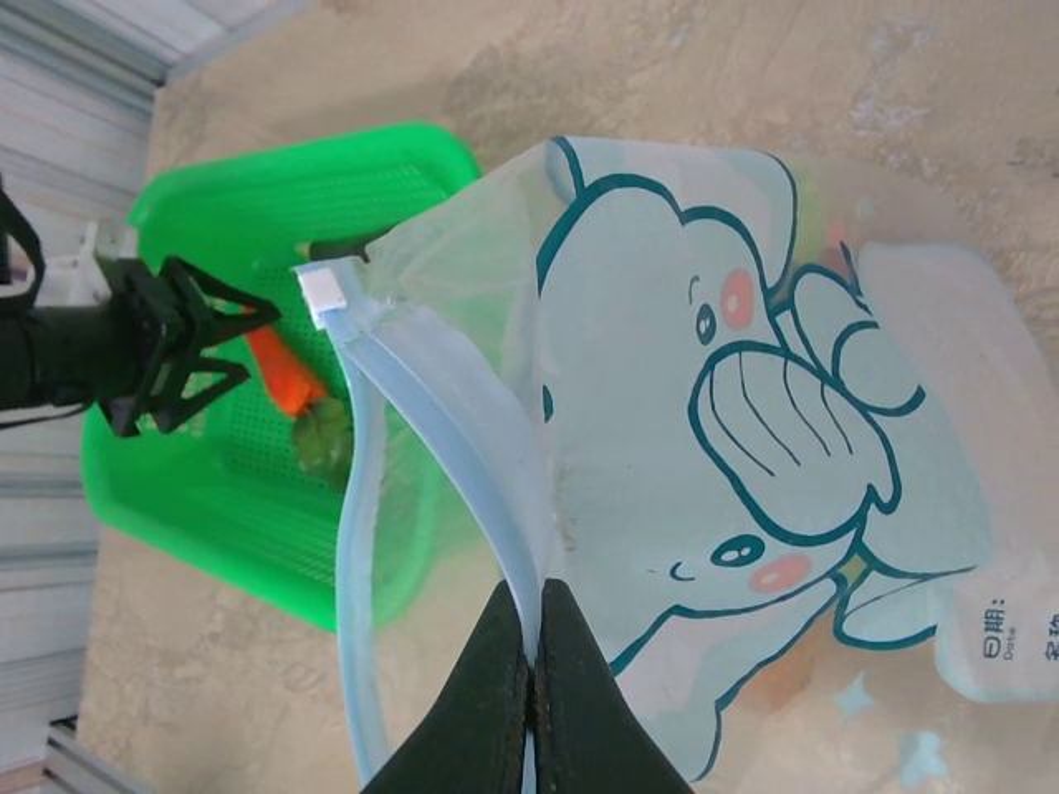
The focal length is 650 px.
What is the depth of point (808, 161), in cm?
31.7
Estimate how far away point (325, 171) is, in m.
0.387
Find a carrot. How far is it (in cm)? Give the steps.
Location: (292, 384)
Endpoints: (265, 385), (296, 358)
Apparent span = √((296 - 265)² + (385 - 358)²) = 41 px
Actual span ≈ 3.1 cm
Depth = focal length × actual span / apparent span = 650 × 3.1 / 41 = 49.1 cm
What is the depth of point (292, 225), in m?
0.481
